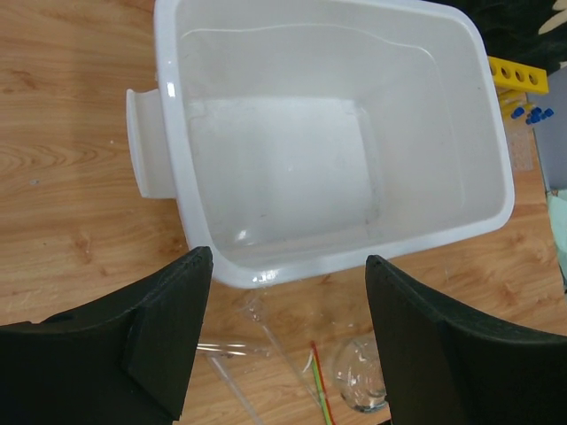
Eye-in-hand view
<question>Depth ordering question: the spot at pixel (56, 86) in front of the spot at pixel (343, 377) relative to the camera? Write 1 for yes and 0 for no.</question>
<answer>1</answer>
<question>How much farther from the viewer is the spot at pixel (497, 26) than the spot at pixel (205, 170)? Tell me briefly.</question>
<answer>Roughly 6.3 cm.</answer>
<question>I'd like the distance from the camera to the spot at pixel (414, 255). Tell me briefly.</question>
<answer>It's about 51.9 cm away.</answer>
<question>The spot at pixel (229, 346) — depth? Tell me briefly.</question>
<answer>I'd say 39.7 cm.</answer>
